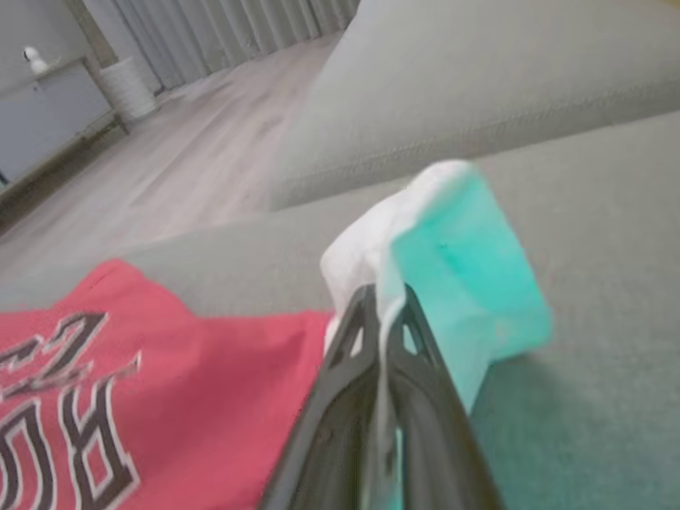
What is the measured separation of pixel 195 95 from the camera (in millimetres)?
3163

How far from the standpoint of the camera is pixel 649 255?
7.05 inches

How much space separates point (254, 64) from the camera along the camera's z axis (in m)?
3.35

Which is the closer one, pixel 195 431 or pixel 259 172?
pixel 195 431

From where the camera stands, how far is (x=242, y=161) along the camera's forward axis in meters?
1.71

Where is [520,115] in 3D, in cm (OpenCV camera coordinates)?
(18.4, -14.2, 44.6)

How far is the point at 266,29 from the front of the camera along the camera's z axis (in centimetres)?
341.2

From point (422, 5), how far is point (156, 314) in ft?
2.93

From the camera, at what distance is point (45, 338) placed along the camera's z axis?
10.18 inches

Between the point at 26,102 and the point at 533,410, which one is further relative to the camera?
the point at 26,102

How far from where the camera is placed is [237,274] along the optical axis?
294 mm

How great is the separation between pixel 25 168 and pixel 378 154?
7.503ft

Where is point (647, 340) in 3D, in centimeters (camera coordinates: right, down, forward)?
(10.9, 3.0, 15.0)

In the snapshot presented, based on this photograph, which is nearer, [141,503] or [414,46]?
[141,503]

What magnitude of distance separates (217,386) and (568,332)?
0.433 feet

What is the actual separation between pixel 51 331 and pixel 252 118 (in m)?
2.01

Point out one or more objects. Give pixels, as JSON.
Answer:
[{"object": "white fabric", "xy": [433, 254]}]

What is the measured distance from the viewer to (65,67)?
8.342ft
